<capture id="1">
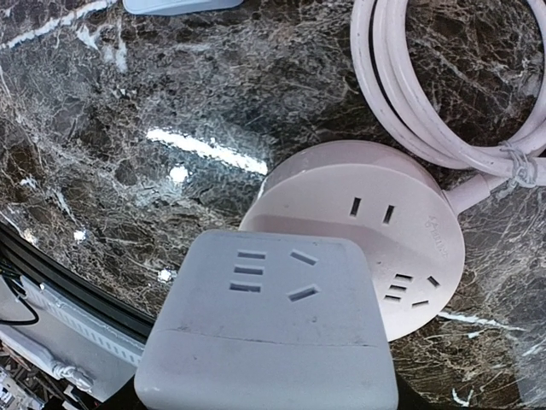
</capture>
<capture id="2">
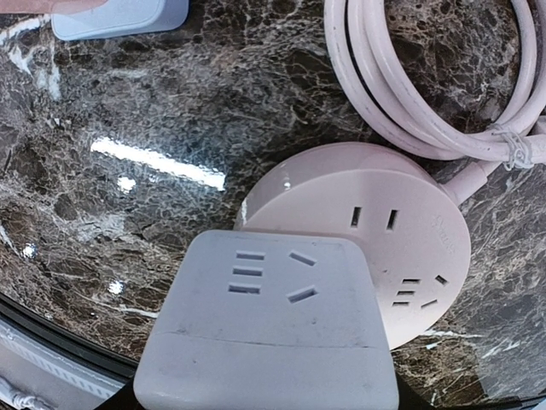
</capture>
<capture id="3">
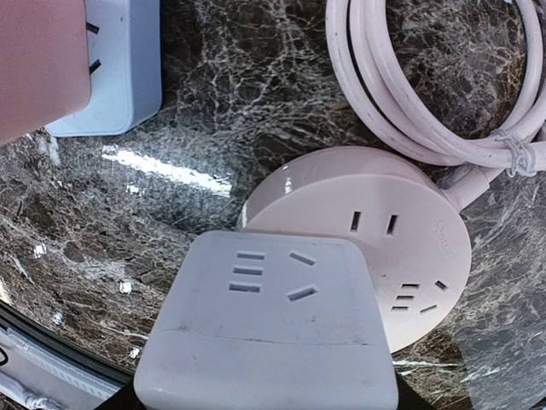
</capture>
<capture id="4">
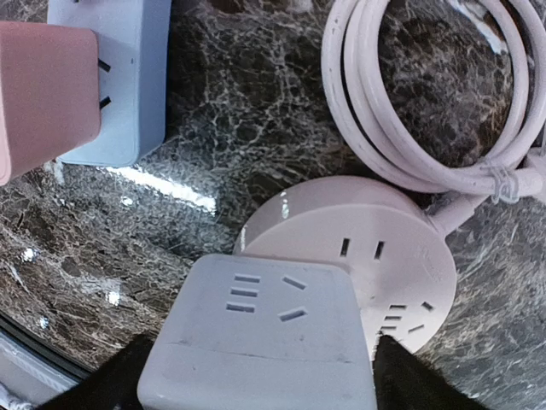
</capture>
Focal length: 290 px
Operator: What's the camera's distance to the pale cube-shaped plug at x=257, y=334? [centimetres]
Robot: The camera is 6.7 centimetres from the pale cube-shaped plug at x=257, y=334.
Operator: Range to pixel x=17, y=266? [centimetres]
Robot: Somewhere near 16.7 centimetres.
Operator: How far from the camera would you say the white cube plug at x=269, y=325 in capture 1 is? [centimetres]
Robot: I'd say 5.9 centimetres.
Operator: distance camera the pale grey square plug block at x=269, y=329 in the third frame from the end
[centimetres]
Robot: The pale grey square plug block at x=269, y=329 in the third frame from the end sits about 5.9 centimetres away.
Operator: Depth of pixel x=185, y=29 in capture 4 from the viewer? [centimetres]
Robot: That's 9.8 centimetres.
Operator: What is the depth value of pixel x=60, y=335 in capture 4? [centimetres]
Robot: I'd estimate 19.5 centimetres.
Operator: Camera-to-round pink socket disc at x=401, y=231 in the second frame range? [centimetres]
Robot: Somewhere near 9.0 centimetres.
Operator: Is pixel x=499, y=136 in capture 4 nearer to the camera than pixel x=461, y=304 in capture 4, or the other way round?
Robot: I'd say pixel x=499, y=136 in capture 4.
